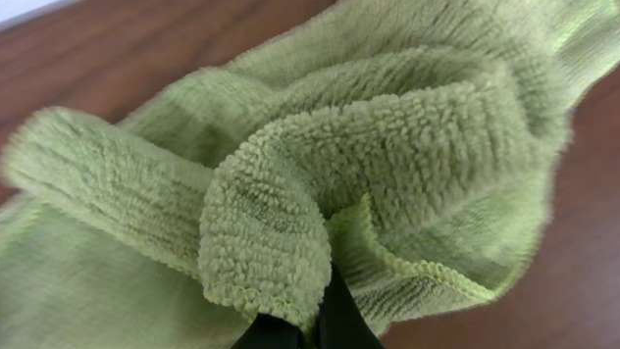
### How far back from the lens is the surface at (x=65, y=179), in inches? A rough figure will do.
Approximately 4 in.

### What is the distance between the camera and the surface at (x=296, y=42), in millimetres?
Approximately 141 mm.

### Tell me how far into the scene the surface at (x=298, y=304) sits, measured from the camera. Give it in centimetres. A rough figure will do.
Approximately 7 cm.

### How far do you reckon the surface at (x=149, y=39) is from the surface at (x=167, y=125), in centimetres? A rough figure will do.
Approximately 5 cm.

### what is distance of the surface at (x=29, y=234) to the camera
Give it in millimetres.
Approximately 123 mm.

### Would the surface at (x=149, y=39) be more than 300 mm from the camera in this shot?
No.

